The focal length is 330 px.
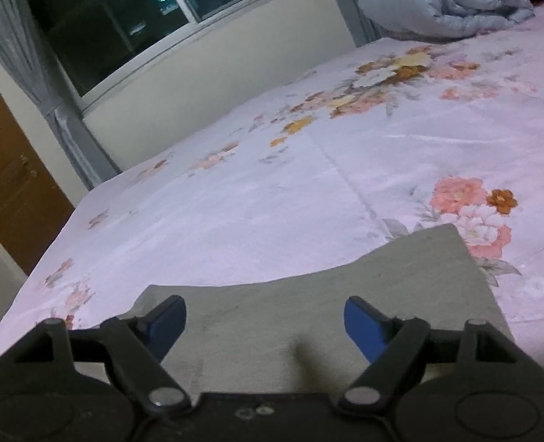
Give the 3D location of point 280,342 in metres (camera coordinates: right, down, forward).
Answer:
(0.007, 0.094, 0.246)

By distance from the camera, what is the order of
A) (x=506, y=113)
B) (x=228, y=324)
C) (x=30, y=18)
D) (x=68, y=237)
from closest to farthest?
1. (x=228, y=324)
2. (x=506, y=113)
3. (x=68, y=237)
4. (x=30, y=18)

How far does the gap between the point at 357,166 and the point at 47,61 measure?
1.943 m

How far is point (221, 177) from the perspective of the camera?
0.640 meters

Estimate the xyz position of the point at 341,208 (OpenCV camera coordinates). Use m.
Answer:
(0.076, -0.013, 0.358)

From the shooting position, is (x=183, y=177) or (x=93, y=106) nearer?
(x=183, y=177)

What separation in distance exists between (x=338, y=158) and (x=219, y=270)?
227mm

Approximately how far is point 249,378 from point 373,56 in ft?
3.285

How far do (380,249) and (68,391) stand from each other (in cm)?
26.1

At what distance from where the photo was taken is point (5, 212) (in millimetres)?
1845

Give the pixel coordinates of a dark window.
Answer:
(167,5)

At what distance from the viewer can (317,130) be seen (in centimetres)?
58.8

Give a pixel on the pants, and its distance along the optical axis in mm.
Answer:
(318, 303), 261 mm

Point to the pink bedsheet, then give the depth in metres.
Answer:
[274,196], 0.464 metres

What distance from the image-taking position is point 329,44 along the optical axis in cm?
160.7

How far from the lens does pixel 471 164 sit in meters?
0.301

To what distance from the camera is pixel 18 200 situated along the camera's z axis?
182.2 cm

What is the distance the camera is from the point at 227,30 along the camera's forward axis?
1.552m

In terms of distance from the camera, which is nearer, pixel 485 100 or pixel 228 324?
pixel 228 324

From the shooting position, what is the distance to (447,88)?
0.483 metres
